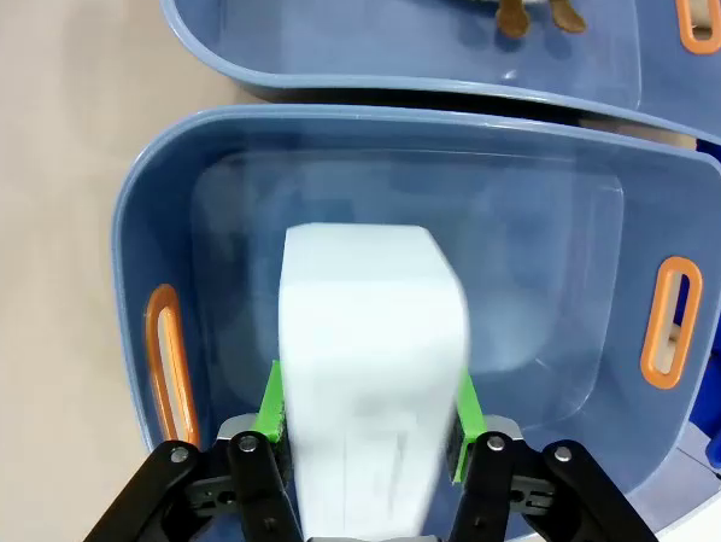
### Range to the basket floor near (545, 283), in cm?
22.5cm.

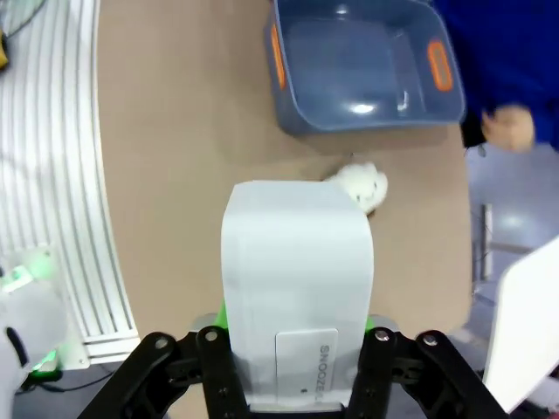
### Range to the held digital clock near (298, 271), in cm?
9.2cm.

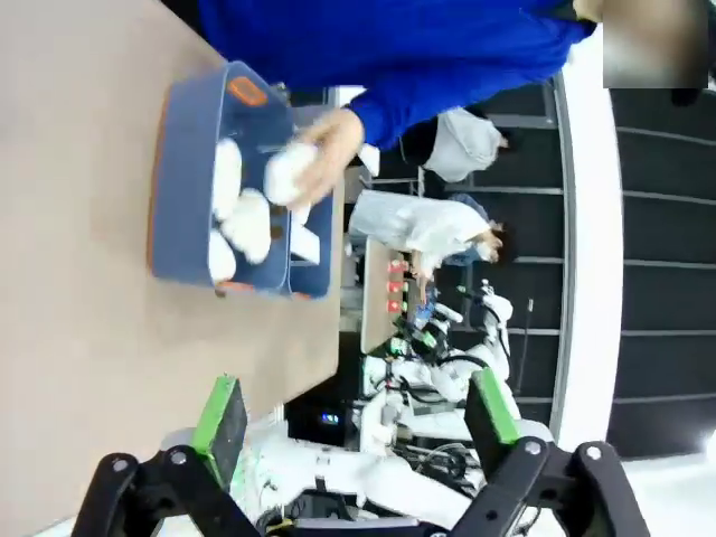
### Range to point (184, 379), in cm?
49.0cm.

